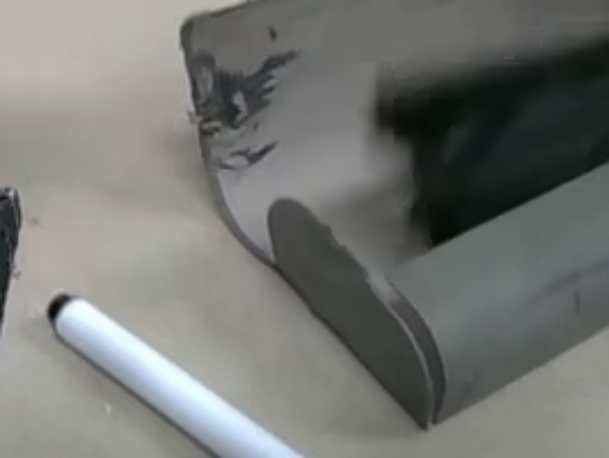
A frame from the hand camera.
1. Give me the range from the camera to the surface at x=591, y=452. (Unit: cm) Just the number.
17.3
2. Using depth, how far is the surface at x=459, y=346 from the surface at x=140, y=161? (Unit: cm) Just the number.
12.1
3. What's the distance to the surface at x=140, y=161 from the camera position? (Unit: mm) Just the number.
254
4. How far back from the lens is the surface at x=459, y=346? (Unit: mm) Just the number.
167
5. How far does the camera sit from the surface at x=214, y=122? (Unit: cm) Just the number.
23.8
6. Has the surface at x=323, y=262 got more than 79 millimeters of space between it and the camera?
yes
